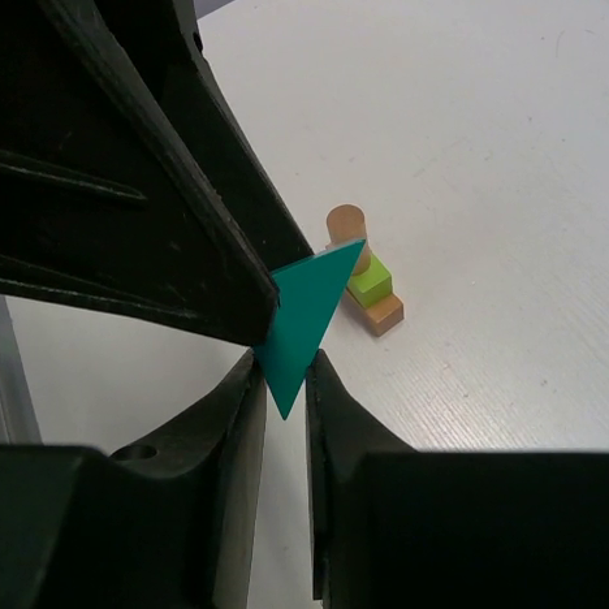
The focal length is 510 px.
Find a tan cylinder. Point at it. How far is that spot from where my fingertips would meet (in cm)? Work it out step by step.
Where the fingertips would meet: at (287, 361), depth ≈ 14.9 cm
Tan cylinder: at (344, 221), depth ≈ 32.1 cm
Ahead = object depth - fingertip depth = 32.1 - 14.9 = 17.2 cm
Right of the fingertips ≈ 2.8 cm
Down from the fingertips ≈ -6.8 cm
Distance = √(ahead² + right² + down²) = √(17.2² + 2.8² + (-6.8)²) = 18.7 cm
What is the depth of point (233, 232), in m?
0.103
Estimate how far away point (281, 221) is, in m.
0.147
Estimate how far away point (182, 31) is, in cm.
14.1
